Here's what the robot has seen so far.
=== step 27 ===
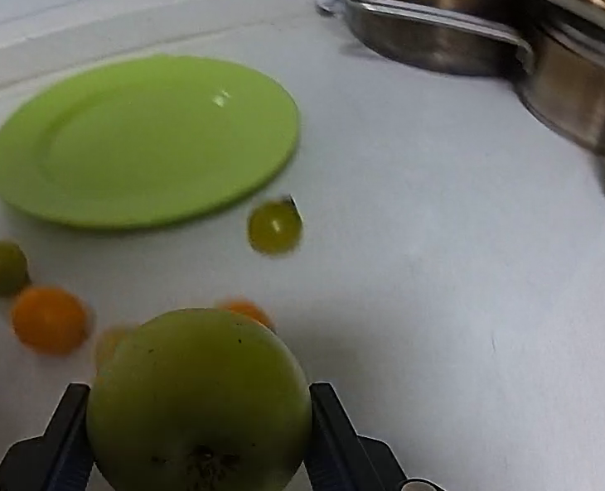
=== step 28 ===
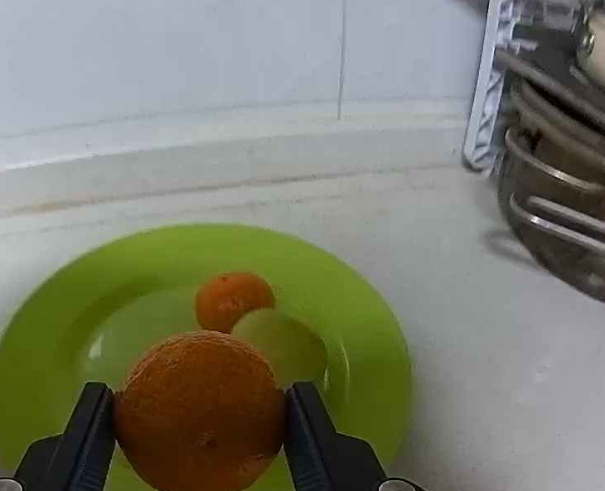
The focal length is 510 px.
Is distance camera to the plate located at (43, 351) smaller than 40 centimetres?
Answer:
Yes.
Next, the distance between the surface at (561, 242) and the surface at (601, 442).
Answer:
About 14.5 centimetres, straight-line.
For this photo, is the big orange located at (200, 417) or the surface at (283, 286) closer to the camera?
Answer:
I'd say the big orange located at (200, 417).
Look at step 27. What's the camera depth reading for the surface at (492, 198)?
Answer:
Close to 32.7 centimetres.
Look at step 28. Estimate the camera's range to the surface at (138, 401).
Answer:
Around 10.0 centimetres.
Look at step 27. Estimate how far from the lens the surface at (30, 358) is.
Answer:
Maybe 21.4 centimetres.
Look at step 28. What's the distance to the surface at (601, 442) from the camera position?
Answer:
Its depth is about 24.5 centimetres.
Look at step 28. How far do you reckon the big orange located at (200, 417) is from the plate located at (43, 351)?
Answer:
Around 19.3 centimetres.
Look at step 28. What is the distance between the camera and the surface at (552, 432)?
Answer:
The surface at (552, 432) sits about 25.0 centimetres away.
